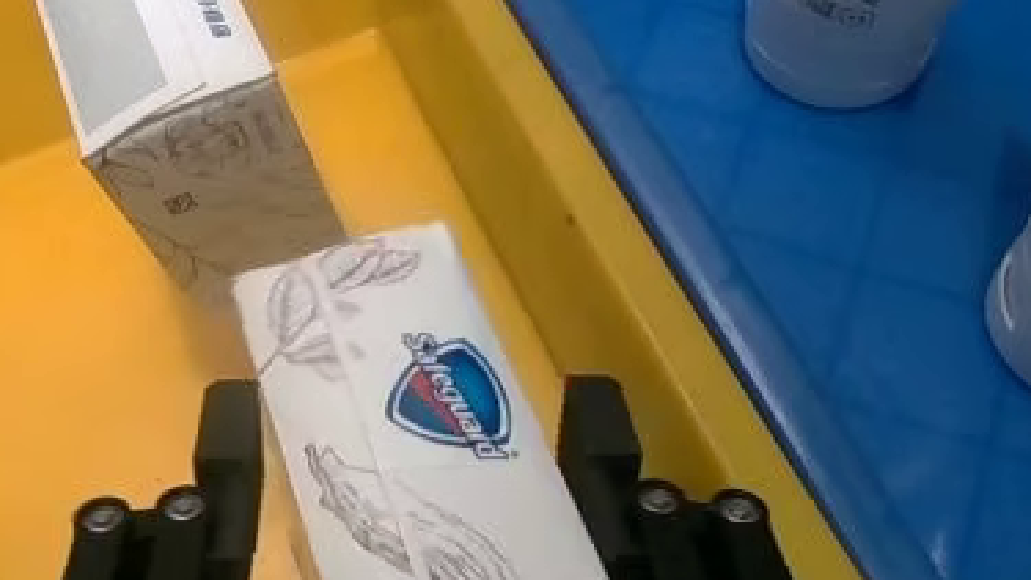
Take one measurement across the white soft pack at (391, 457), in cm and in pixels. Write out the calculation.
Real span ≈ 3.5 cm
Opposite edges: (292, 489), (531, 414)
Span in the image = sqrt((531 - 292)^2 + (489 - 414)^2) = 250 px
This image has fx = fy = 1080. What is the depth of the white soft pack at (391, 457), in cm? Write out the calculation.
Depth = focal length * real span / span in the image = 1080 * 3.5 / 250 = 15.1 cm
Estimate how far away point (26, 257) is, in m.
0.286
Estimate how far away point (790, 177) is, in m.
0.279
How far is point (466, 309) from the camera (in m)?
0.157
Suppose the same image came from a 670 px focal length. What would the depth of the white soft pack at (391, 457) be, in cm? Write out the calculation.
Depth = focal length * real span / span in the image = 670 * 3.5 / 250 = 9.4 cm
